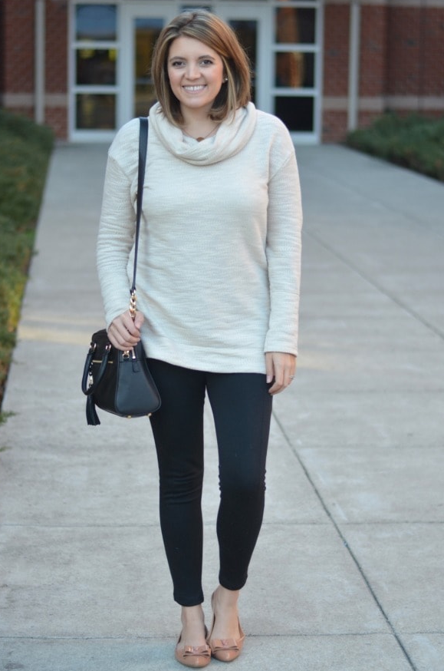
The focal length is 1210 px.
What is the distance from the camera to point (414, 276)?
10379 millimetres

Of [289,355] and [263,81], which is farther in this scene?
[263,81]

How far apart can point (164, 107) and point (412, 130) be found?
1992 cm

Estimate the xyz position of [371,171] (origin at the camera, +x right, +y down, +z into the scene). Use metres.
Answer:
(2.42, -2.65, 19.60)

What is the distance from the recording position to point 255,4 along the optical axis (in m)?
24.8

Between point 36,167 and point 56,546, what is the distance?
13074 mm

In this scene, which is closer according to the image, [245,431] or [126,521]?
[245,431]

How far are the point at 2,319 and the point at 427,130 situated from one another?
15541mm

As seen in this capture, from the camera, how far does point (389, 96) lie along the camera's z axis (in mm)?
26236

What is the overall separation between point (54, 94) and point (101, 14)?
1913 mm

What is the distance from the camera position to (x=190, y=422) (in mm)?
3438

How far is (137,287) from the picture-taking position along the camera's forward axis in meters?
3.47

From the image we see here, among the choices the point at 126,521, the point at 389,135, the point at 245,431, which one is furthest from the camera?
the point at 389,135

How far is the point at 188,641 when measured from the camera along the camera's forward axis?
11.7ft

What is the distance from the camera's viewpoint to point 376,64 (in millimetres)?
25286

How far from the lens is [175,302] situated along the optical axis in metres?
3.39

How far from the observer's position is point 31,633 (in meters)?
3.80

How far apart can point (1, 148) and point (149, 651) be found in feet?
45.5

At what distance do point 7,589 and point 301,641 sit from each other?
3.46 ft

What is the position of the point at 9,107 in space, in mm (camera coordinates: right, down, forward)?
(-4389, -4698, 24968)

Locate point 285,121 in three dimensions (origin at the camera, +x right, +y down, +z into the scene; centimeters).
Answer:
(134, -448, 2540)

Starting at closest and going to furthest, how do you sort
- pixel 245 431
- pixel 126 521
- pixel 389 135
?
pixel 245 431 → pixel 126 521 → pixel 389 135

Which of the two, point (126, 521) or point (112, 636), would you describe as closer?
point (112, 636)
